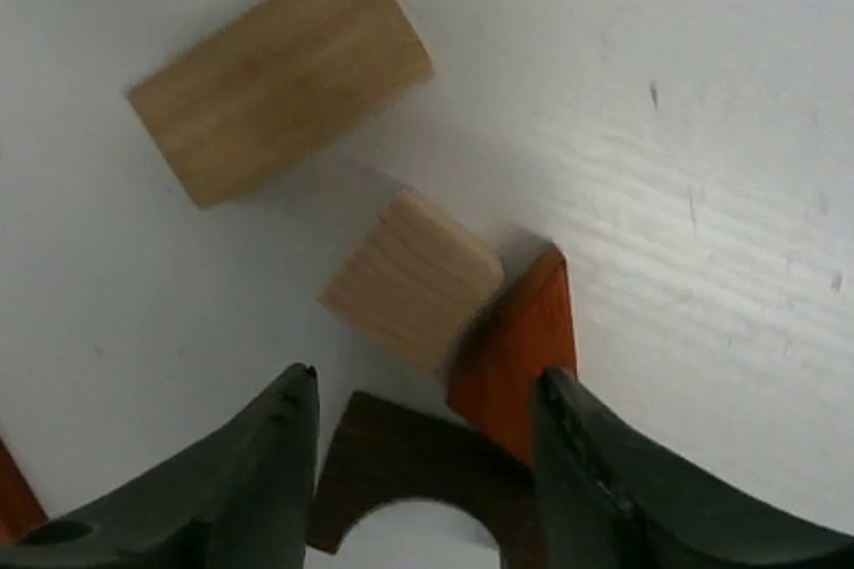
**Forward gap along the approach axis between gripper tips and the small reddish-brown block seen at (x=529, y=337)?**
0.7 in

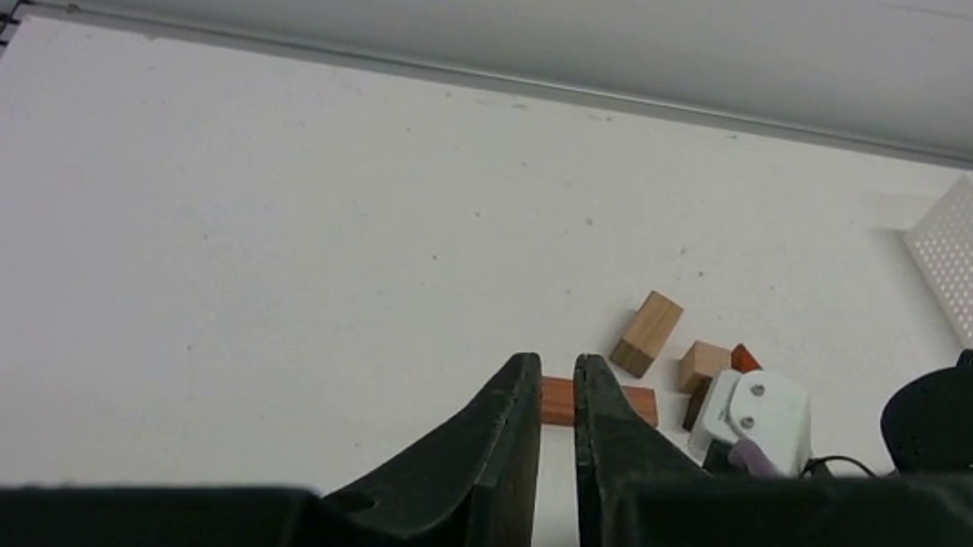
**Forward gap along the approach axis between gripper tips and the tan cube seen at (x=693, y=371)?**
7.8 in

